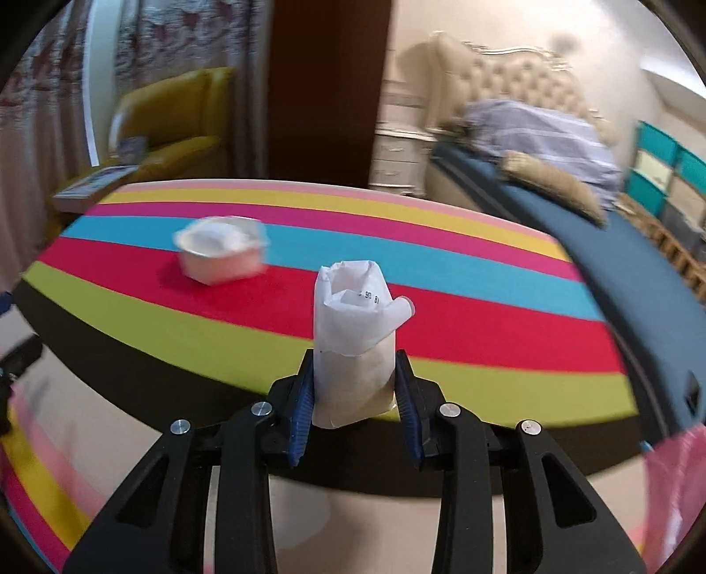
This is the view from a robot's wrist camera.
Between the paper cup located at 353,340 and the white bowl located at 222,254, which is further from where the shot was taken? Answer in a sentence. Of the two, the white bowl located at 222,254 and the paper cup located at 353,340, the farther is the white bowl.
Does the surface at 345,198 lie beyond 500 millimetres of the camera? no
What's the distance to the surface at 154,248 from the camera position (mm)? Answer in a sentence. From where the picture was taken, the surface at 154,248 is about 225 millimetres away.
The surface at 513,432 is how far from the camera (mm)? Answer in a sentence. Along the camera's viewing axis, the surface at 513,432 is 65 millimetres out.
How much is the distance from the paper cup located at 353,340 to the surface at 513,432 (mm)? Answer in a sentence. Taking depth into account, the paper cup located at 353,340 and the surface at 513,432 are 60 millimetres apart.
